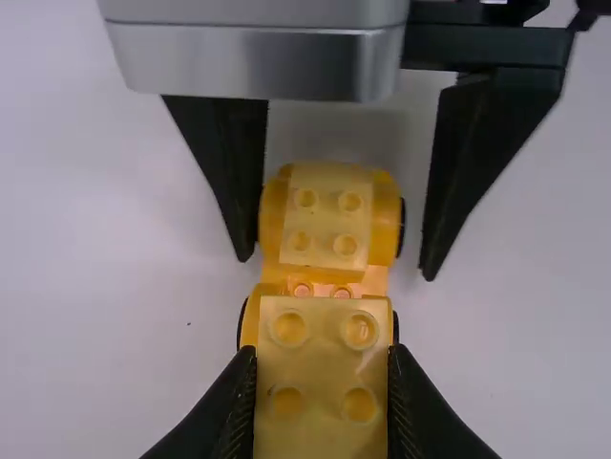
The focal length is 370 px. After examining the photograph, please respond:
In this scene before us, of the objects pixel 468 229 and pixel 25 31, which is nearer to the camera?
pixel 468 229

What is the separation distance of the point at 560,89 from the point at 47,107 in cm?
23.6

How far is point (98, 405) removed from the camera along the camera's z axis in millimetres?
162

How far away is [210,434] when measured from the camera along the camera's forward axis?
0.190 ft

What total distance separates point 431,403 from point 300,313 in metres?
0.036

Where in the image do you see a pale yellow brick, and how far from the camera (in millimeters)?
[321, 383], 86 millimeters

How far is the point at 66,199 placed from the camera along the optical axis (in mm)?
187

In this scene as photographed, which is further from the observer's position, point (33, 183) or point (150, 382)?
point (33, 183)

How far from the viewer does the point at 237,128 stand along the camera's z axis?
0.128 metres

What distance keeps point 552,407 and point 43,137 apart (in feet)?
0.901

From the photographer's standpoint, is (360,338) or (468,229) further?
(468,229)

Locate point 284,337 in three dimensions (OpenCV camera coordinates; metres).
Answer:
(-0.007, 0.025, 0.090)

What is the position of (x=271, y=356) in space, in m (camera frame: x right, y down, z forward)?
(-0.010, 0.029, 0.088)

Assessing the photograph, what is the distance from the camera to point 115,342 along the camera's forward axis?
0.168m

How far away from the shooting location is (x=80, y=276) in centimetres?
17.6

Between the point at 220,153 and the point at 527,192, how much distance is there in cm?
14.1

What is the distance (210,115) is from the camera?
114 millimetres

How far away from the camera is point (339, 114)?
18.8 cm
